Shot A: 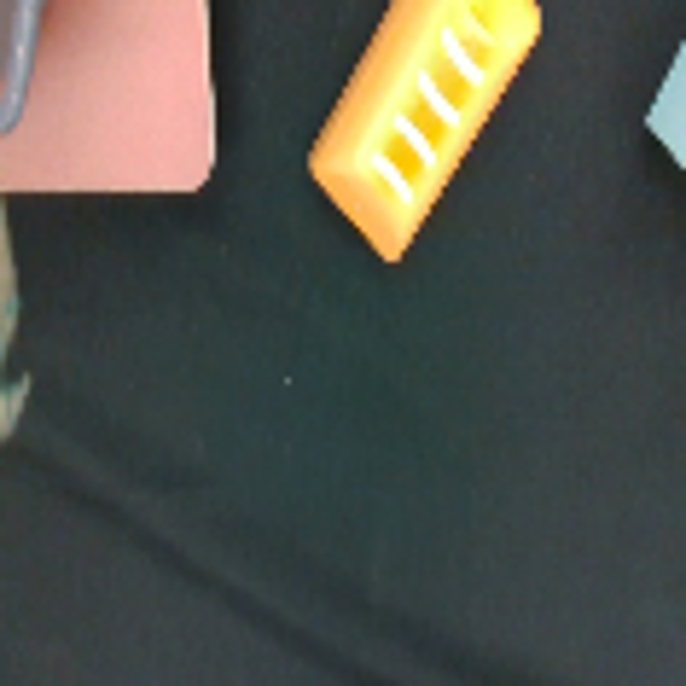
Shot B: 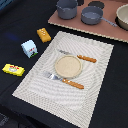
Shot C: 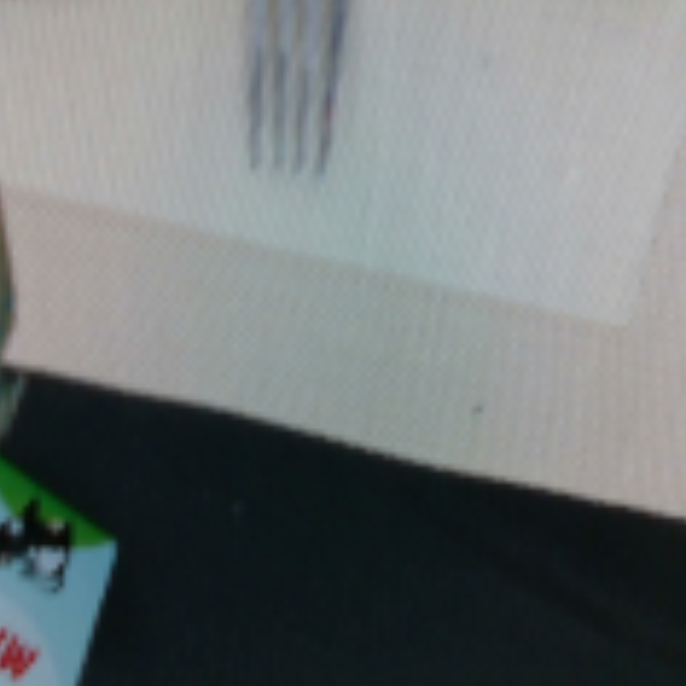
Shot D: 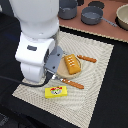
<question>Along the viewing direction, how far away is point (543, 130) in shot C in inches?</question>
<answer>7.7 inches</answer>
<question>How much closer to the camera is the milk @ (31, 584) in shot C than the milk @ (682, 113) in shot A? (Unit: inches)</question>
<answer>2.8 inches</answer>
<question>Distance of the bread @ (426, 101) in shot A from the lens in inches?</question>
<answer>11.0 inches</answer>
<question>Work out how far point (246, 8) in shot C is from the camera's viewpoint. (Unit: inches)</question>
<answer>6.9 inches</answer>
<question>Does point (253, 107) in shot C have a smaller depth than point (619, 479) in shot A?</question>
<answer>yes</answer>
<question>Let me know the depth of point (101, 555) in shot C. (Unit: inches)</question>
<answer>9.3 inches</answer>
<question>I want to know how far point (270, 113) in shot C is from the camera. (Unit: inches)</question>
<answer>7.3 inches</answer>
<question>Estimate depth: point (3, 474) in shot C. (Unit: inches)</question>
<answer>8.9 inches</answer>
